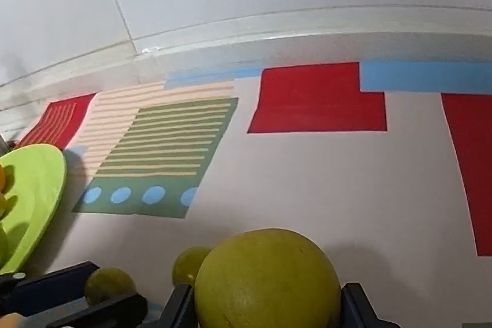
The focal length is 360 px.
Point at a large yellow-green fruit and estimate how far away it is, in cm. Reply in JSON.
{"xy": [267, 289], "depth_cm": 9.8}
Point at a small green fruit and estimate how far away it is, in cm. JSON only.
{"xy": [106, 283], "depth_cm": 16.3}
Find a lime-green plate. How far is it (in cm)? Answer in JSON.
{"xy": [36, 169], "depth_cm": 28.7}
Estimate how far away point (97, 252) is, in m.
0.213
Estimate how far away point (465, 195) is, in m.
0.186
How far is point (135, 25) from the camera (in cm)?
32.8
